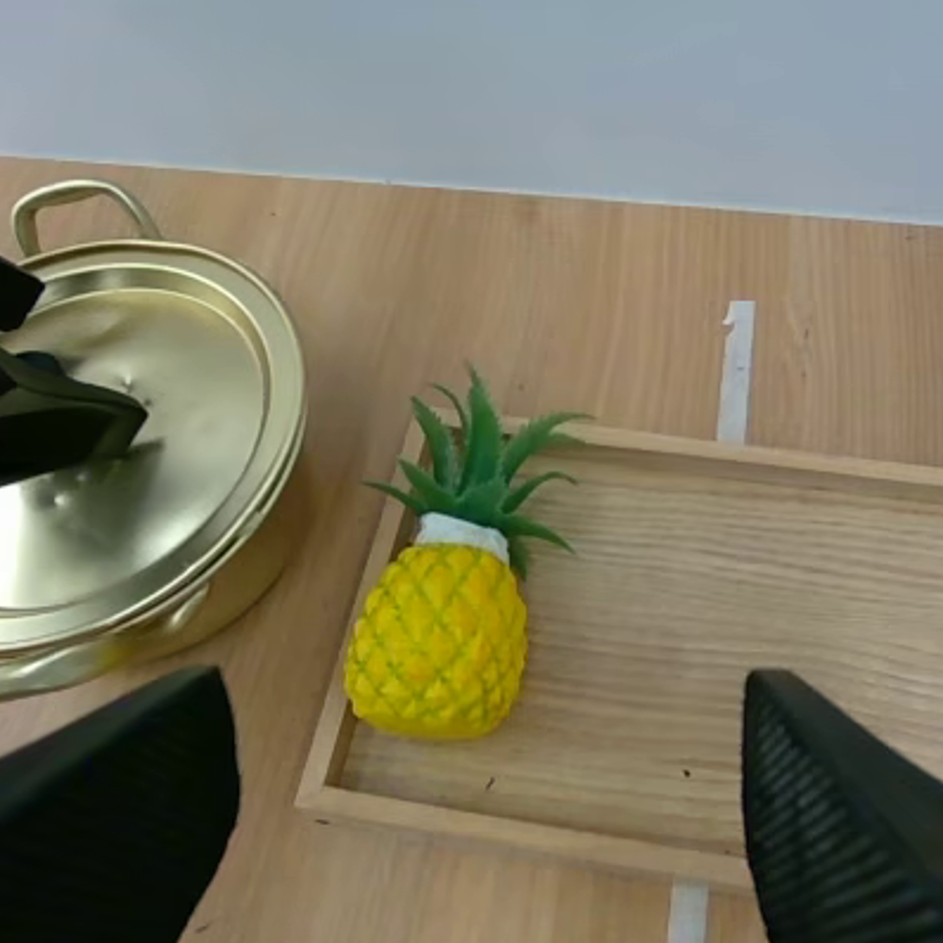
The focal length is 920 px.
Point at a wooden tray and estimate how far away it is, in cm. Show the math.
Pixel: (920, 593)
Edge pixels: (699, 880), (751, 450)
Apparent size = √((751 - 699)² + (880 - 450)²) = 433 px
Real size ≈ 15.6 cm
Distance = focal length × real size / apparent size = 920 × 15.6 / 433 = 33.1 cm
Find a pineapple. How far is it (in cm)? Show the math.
Pixel: (439, 631)
Edge pixels: (440, 737), (483, 384)
Apparent size = √((483 - 440)² + (737 - 384)²) = 356 px
Real size ≈ 11.9 cm
Distance = focal length × real size / apparent size = 920 × 11.9 / 356 = 30.8 cm
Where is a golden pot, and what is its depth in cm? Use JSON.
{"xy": [88, 569], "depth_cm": 29.6}
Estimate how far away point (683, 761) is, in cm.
31.8
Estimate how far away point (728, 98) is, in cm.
40.3
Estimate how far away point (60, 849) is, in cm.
8.0
